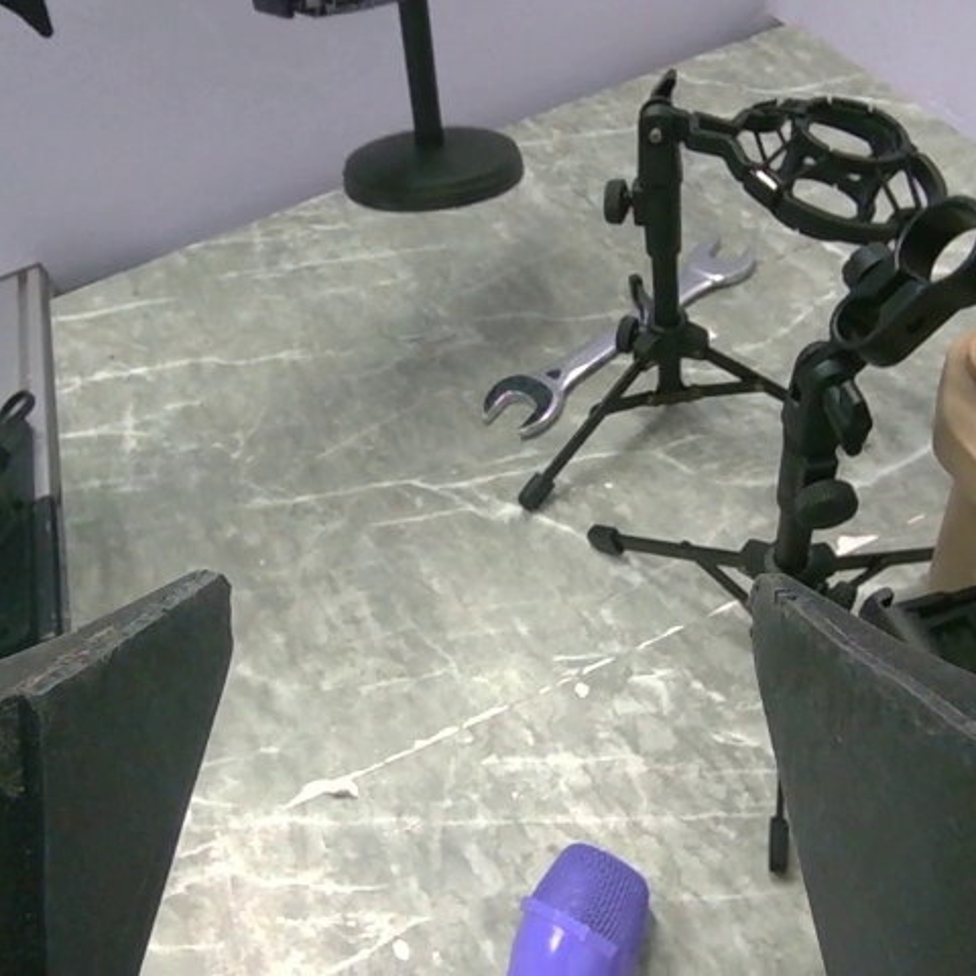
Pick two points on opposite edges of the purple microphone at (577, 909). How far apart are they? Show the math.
Physical span ≈ 4.9 cm
Edge pixels: (523, 909), (647, 909)
Span in pixels = 647 - 523 = 124 px
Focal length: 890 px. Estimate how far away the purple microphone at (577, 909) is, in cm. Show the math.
Distance = focal length · physical span / span in pixels = 890 · 4.9 / 124 = 35.2 cm
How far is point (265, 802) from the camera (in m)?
0.43
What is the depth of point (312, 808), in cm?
42.7
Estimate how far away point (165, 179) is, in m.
0.75
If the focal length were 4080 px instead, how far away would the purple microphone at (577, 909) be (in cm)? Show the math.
Distance = focal length · physical span / span in pixels = 4080 · 4.9 / 124 = 161.2 cm
